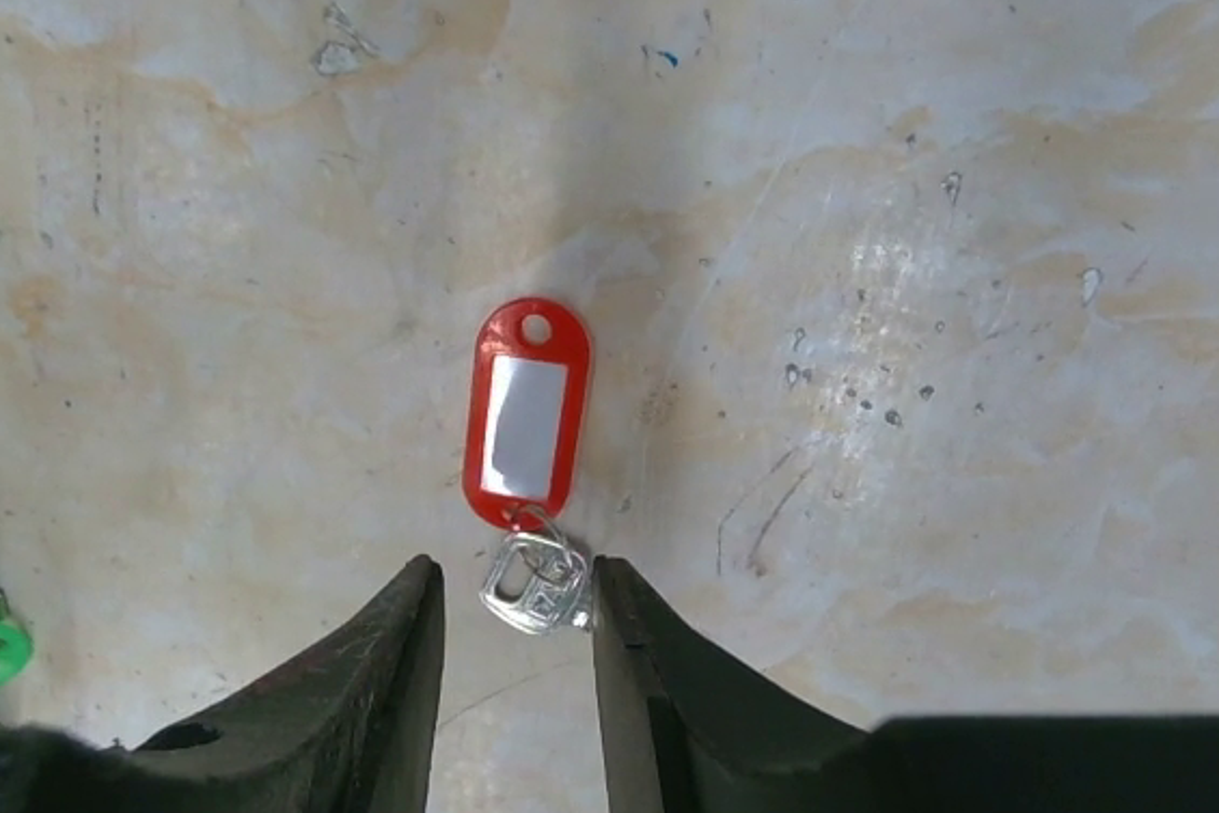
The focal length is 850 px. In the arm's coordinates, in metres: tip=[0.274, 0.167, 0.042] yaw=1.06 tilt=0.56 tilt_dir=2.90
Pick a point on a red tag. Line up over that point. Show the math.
Red tag: pixel (531, 363)
Where the gripper would land: (547, 505)
Gap right in the picture ≈ -0.003 m
Gap up in the picture ≈ 0.030 m
Picture right, in the arm's axes = (cos(yaw), sin(yaw)) = (cos(1.06), sin(1.06)) = (0.489, 0.872)
Picture up, in the arm's axes = (-sin(yaw), cos(yaw)) = (-0.872, 0.489)
Move = gap right · picture right + gap up · picture up = -0.003 · (0.489, 0.872) + 0.030 · (-0.872, 0.489) = (-0.028, 0.012) m
New position = tip + move = (0.274, 0.167) + (-0.028, 0.012) = (0.246, 0.179) m
Length of the move = √((-0.028)² + 0.012²) = 0.030 m
Already lined up (within 0.02 m)? 0.030 ≥ 0.02, so no
